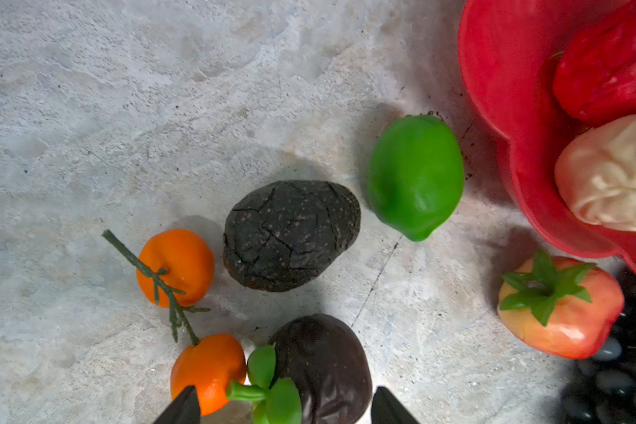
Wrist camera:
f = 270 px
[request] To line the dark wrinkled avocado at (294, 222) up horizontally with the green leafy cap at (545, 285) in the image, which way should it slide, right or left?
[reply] right
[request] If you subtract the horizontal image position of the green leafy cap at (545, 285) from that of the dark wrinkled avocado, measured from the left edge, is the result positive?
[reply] no
